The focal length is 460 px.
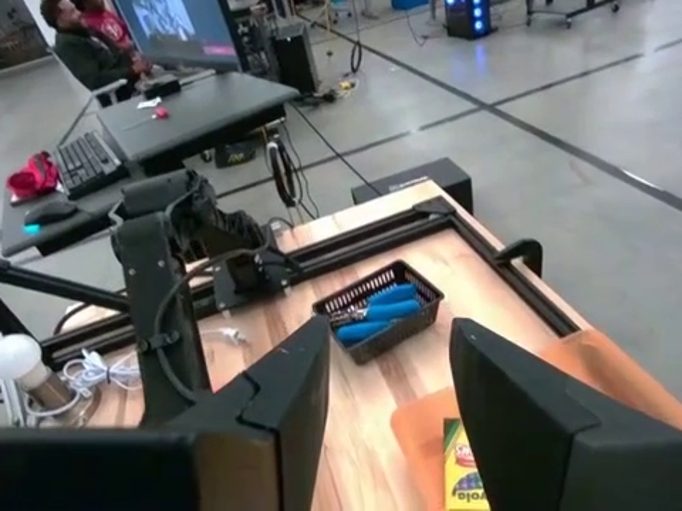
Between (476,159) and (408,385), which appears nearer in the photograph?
(408,385)

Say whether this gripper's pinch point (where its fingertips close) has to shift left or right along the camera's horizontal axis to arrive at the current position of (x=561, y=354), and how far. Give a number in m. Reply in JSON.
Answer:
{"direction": "right", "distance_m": 0.250}

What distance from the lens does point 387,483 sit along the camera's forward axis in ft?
1.61

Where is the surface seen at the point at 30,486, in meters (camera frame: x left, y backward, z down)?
(0.024, -0.036, 0.018)

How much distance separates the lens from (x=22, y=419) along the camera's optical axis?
65.7cm

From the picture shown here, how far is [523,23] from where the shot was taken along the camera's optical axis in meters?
4.88

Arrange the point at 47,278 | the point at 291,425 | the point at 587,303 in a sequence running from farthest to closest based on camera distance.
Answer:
the point at 587,303 → the point at 47,278 → the point at 291,425

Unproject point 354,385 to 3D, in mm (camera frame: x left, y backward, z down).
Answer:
(-18, -604, 170)

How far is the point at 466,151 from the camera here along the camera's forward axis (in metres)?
2.95

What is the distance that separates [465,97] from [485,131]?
679 mm

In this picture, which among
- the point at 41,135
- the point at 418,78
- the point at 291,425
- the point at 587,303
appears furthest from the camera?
the point at 41,135

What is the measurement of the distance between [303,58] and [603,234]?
10.077ft

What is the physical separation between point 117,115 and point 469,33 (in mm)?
4367

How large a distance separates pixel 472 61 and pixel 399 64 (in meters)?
0.76

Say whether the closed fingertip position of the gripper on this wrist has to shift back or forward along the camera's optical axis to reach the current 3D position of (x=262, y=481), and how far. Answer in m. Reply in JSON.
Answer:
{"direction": "back", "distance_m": 0.055}

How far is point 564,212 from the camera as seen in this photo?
2.25 m

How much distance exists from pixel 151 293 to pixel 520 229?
6.956 feet

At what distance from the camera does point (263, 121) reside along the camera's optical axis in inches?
47.19

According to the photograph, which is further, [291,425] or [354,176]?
[354,176]

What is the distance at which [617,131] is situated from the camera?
2.73 metres

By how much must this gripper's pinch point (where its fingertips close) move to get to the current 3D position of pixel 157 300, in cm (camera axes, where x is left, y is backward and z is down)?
(15.6, -25.4, 1.6)

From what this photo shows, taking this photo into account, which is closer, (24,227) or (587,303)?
(24,227)

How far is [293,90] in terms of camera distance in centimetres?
122.3

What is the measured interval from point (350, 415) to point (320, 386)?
1.673 feet

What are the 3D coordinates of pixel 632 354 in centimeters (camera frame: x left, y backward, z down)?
(-100.3, -155.8, 33.9)

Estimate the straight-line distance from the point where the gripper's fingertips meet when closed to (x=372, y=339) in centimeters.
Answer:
50.9

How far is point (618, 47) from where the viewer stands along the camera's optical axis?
3765mm
